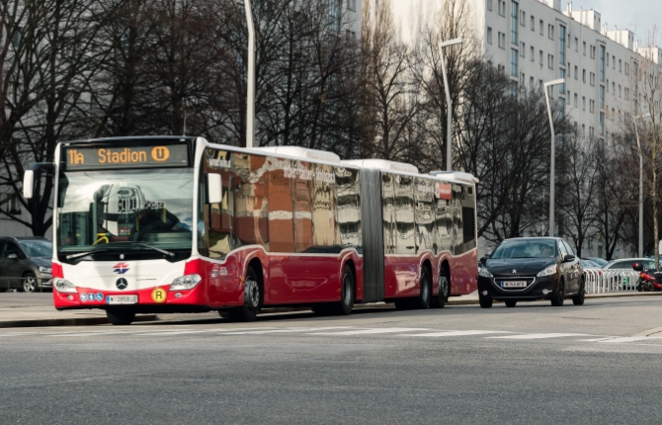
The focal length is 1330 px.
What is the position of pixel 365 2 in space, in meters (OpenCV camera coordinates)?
(1.72, -10.61, 67.36)

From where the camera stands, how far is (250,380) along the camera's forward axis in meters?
10.8

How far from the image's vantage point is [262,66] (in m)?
47.3

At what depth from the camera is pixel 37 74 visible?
4405cm

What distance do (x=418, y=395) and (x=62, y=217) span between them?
12678mm

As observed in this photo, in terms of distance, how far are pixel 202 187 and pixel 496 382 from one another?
1082cm

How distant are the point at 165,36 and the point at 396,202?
621 inches

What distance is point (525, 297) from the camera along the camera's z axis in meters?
30.7

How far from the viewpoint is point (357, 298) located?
26.7 metres

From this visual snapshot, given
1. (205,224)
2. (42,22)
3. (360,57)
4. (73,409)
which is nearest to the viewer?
(73,409)

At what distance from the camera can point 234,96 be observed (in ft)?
148

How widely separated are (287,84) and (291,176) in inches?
957

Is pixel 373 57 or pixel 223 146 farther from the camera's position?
pixel 373 57

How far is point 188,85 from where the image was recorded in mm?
43182

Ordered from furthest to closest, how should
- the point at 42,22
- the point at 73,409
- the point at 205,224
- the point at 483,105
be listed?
the point at 483,105 > the point at 42,22 > the point at 205,224 > the point at 73,409

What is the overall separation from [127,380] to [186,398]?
1443mm

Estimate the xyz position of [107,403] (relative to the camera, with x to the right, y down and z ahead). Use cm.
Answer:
(-151, 129, 892)

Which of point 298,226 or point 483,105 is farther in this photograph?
point 483,105

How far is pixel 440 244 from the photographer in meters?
31.4

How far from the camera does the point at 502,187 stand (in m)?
68.6

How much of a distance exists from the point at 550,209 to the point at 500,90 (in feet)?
59.4

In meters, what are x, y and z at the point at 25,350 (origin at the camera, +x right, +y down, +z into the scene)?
(-3.26, 1.47, 14.09)

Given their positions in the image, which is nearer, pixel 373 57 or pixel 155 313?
pixel 155 313
